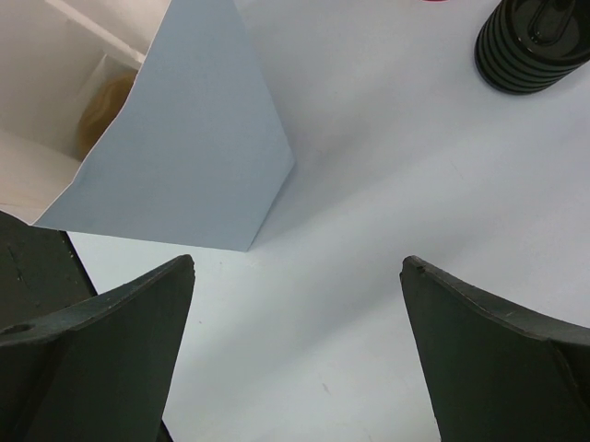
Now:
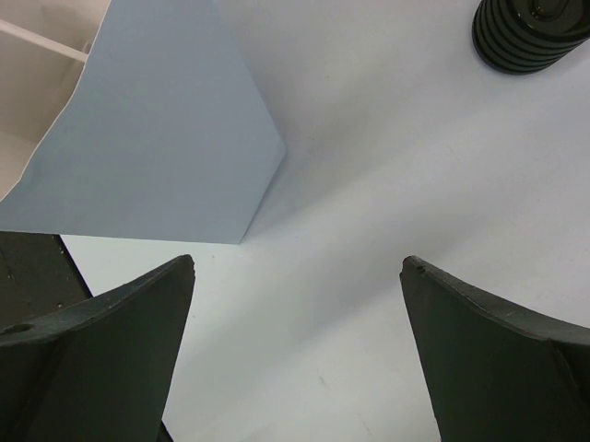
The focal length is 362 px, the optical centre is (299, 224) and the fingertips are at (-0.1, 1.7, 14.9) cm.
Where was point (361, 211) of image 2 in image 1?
[367, 221]
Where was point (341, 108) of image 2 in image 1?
[349, 121]
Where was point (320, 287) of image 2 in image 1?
[325, 295]
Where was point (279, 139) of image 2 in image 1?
[289, 150]
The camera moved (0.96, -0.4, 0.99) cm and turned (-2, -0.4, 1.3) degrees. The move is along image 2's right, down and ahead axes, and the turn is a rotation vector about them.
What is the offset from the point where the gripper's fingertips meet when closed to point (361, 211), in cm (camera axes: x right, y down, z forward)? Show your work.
Same point in image 1: (367, 221)
Lens distortion: small
With the camera's turn undone = (367, 221) rotated by (2, 0.4, -1.3) degrees = (369, 207)
Parallax in x = 369 - 361 = 8 px, too small to triangulate
Depth ≈ 35.3 cm
Right of the camera = (x - centre x) * depth / focal length = (361 - 299) * 35.3 / 362 = 6.0 cm
Down from the camera = (y - centre y) * depth / focal length = (211 - 224) * 35.3 / 362 = -1.3 cm
Offset = (right, down, depth) - fingertips = (6.0, -1.3, 35.3) - (-0.1, 1.7, 14.9) = (6.1, -3.0, 20.4) cm
If I closed now, would that point be between the fingertips? no
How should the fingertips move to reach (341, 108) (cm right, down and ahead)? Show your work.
Same point in image 1: (349, 121)
Lens distortion: small
With the camera's turn undone = (349, 121) rotated by (2, 0.4, -1.3) degrees = (350, 106)
Parallax in x = 350 - 341 = 9 px, too small to triangulate
Depth ≈ 36.2 cm
Right of the camera = (x - centre x) * depth / focal length = (341 - 299) * 36.2 / 362 = 4.2 cm
Down from the camera = (y - centre y) * depth / focal length = (108 - 224) * 36.2 / 362 = -11.6 cm
Offset = (right, down, depth) - fingertips = (4.2, -11.6, 36.2) - (-0.1, 1.7, 14.9) = (4.3, -13.3, 21.3) cm
If I closed now, would that point be between the fingertips? no
